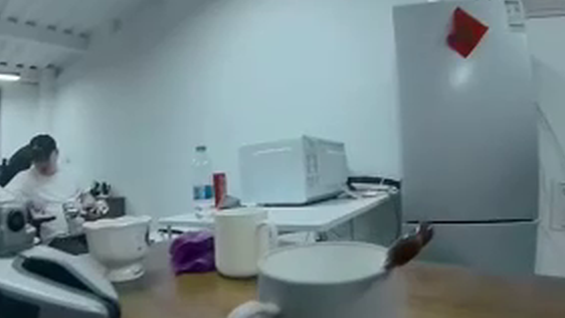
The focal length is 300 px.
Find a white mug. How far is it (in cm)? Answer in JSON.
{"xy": [320, 290], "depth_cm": 13.8}
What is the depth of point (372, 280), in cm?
14.2
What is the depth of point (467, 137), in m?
0.96
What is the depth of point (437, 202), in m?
1.03
